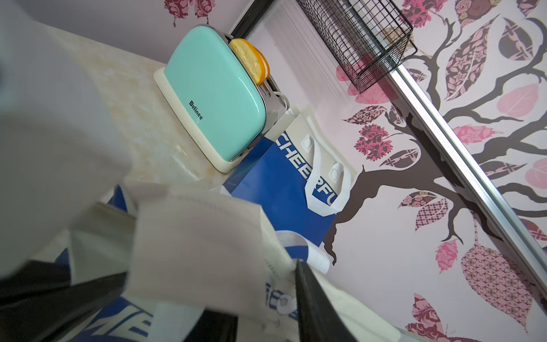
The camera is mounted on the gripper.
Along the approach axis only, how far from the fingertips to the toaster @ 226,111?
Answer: 13.4 inches
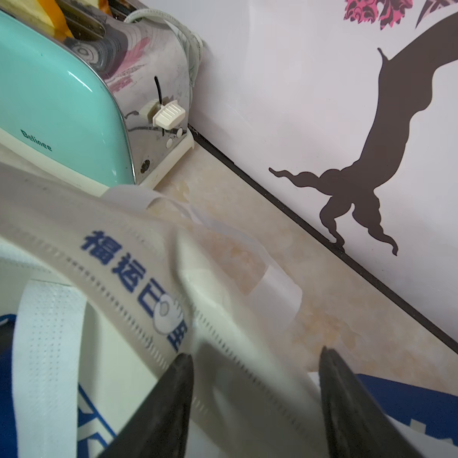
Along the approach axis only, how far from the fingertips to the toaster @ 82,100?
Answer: 8.6 inches
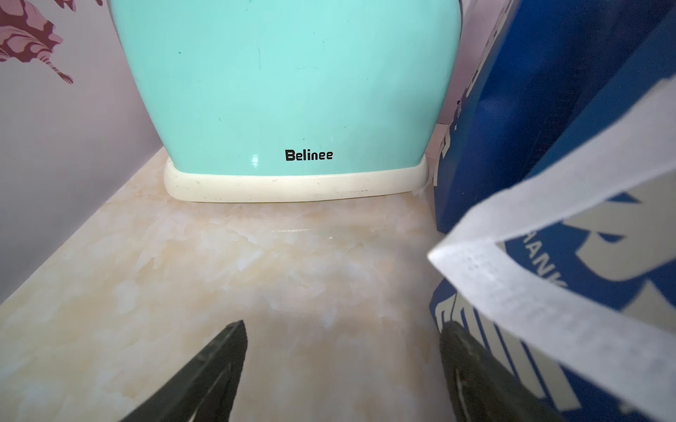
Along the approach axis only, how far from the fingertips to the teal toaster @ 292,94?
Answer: 4.9 inches
